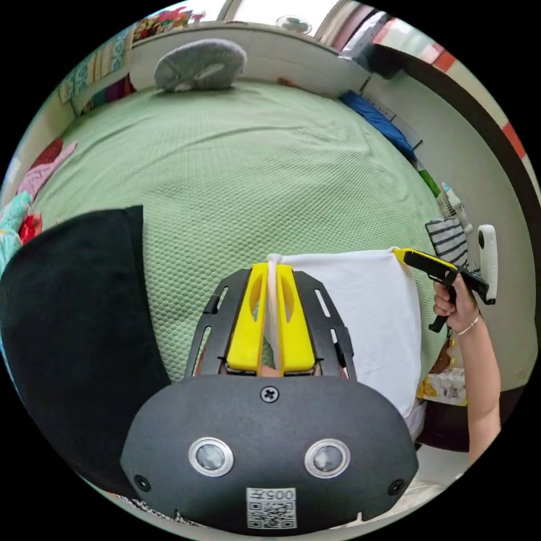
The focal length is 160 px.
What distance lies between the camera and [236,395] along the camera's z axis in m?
0.045

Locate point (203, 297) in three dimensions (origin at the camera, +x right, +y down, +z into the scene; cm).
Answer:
(-7.7, 2.4, 16.5)

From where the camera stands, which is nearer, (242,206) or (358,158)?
(242,206)

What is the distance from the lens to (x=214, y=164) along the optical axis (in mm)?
212

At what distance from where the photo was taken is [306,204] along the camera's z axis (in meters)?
0.234

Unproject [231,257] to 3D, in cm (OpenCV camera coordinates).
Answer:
(-4.8, -2.2, 18.4)

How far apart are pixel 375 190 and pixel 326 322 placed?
40.0 cm

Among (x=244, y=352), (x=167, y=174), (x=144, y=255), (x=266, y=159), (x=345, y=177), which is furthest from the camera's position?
(x=345, y=177)

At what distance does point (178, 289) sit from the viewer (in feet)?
0.522

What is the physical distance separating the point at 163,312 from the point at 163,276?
4.0 centimetres

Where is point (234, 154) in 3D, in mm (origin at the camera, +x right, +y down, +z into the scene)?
(-68, -217, 230)

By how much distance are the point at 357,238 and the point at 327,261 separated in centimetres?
8.6

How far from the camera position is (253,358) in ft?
0.208

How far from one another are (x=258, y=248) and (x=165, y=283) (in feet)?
0.389

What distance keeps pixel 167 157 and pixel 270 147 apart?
199mm

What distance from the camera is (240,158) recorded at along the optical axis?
0.230 meters

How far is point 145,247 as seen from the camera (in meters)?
0.156

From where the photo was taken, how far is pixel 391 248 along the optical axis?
25.6 centimetres

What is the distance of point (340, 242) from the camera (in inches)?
9.17

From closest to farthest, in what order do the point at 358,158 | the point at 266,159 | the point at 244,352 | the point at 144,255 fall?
1. the point at 244,352
2. the point at 144,255
3. the point at 266,159
4. the point at 358,158

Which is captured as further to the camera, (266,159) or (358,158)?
(358,158)

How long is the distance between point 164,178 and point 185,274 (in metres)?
0.164
